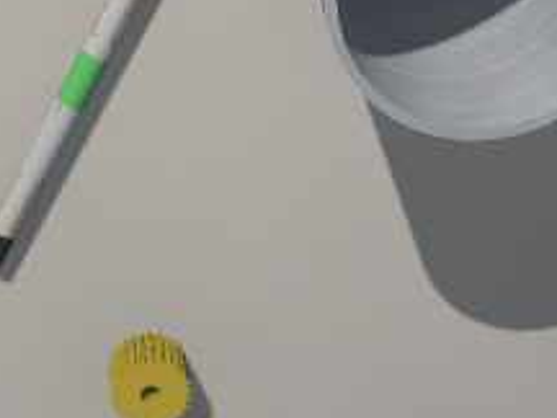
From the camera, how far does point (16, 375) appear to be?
1.405 ft

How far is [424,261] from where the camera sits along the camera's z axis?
0.434 metres

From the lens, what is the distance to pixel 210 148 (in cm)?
40.3

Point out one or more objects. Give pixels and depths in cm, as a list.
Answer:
- pen (70,99): 37.7 cm
- gear (150,380): 41.5 cm

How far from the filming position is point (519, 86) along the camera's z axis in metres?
0.323
